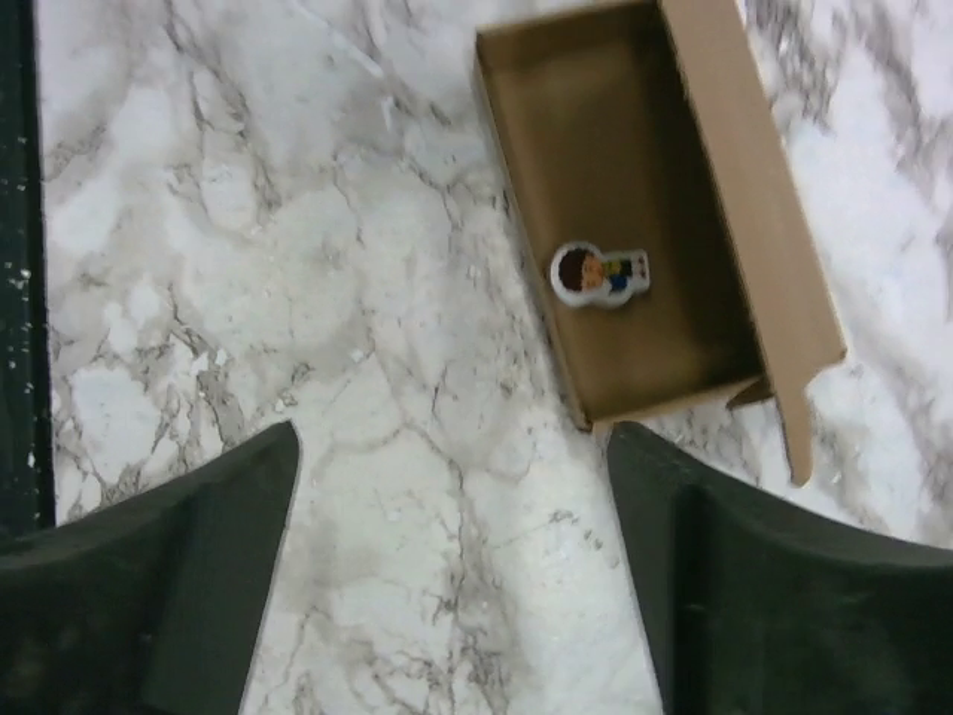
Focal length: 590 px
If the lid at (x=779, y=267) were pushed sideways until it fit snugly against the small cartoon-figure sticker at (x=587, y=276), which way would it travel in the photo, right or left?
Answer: Left
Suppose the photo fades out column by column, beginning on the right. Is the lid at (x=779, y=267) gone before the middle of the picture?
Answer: Yes
